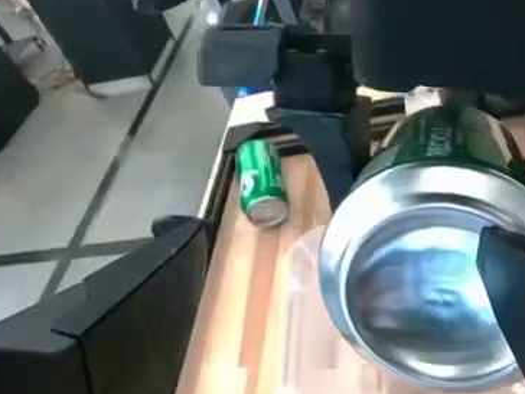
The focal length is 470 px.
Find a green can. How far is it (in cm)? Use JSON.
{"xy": [264, 197], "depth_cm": 61.9}
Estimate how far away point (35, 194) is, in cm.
257.9
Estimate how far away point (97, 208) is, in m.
2.298
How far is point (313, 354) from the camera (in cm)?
49.9
